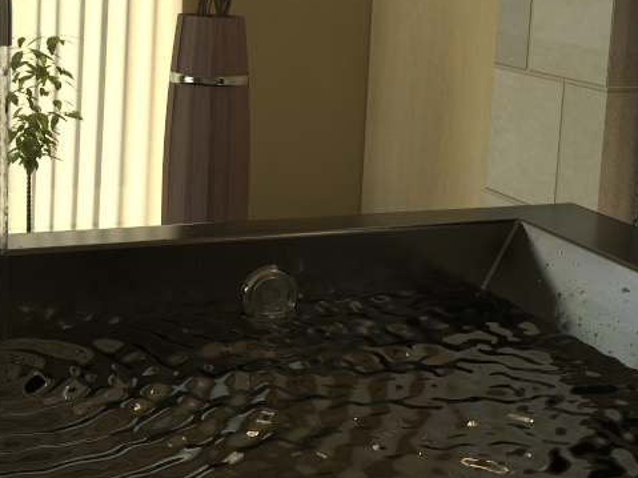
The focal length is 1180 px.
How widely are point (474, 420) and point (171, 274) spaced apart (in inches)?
21.4

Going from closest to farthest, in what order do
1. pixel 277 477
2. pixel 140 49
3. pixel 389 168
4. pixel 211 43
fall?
1. pixel 277 477
2. pixel 211 43
3. pixel 140 49
4. pixel 389 168

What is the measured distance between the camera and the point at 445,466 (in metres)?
1.29

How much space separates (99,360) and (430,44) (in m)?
2.43

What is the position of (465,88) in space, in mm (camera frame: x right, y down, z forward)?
(451, -463, 3596)

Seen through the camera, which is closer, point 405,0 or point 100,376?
point 100,376

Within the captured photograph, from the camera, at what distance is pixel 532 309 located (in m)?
1.84

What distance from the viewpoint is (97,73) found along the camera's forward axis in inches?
151

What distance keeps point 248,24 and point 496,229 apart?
2.25 meters

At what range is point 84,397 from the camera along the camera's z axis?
1.44m

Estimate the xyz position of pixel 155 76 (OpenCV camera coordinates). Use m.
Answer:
(-0.53, -0.53, 3.90)

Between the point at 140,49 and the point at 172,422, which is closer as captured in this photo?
the point at 172,422

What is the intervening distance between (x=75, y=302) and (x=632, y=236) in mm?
865

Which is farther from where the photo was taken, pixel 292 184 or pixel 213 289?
pixel 292 184

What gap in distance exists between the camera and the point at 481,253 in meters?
1.95

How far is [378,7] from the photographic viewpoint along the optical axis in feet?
13.5

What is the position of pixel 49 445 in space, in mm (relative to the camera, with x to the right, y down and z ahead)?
(-283, 217, 1311)

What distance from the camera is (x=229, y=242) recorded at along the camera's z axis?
1775 millimetres

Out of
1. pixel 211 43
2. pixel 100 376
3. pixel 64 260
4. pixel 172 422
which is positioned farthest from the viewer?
pixel 211 43

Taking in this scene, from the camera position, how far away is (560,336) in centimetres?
174

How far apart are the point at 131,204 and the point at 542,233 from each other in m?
2.28

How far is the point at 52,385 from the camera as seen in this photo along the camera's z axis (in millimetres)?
1509

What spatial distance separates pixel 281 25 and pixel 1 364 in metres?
2.73
